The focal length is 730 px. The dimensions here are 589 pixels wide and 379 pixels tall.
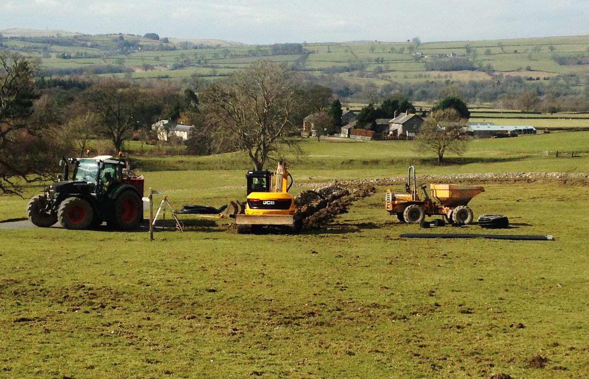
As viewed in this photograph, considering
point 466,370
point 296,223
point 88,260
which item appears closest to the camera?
point 466,370

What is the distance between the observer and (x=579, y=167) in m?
62.5

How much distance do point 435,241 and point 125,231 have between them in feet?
38.9

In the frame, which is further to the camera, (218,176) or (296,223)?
(218,176)

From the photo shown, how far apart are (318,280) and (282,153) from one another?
5150 centimetres

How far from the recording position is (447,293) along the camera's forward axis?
18.1 m

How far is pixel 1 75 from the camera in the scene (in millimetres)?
55609

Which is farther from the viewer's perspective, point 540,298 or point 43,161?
point 43,161

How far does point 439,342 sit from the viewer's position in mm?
14056

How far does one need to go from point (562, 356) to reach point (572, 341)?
1.17m

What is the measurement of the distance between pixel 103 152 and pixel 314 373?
6845 centimetres

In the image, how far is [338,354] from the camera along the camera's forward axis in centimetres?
1313

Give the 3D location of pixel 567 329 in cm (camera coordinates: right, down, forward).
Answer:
(561, 286, 1502)

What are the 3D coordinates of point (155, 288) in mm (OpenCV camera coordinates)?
(-3395, 2396, 17968)

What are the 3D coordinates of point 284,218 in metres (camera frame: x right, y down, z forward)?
(-0.39, 1.13, 28.31)

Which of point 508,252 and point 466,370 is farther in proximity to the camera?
point 508,252

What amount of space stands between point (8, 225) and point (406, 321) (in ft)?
64.2

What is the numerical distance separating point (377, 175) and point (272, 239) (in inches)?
1532

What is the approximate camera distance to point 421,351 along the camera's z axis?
1345 cm

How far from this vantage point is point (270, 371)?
1186cm

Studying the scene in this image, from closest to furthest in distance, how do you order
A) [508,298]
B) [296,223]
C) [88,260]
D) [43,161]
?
[508,298], [88,260], [296,223], [43,161]

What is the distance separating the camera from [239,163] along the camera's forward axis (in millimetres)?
76869

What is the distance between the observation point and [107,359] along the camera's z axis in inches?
472
